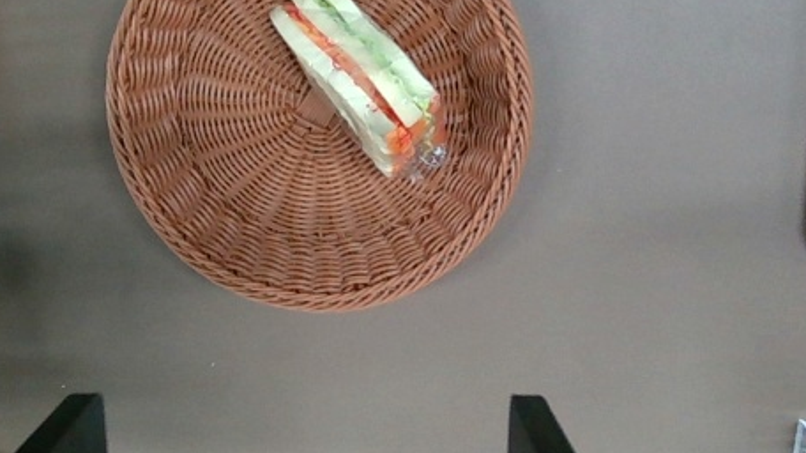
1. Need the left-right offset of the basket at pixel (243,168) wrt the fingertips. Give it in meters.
0.078 left
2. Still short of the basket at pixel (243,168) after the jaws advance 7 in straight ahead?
yes
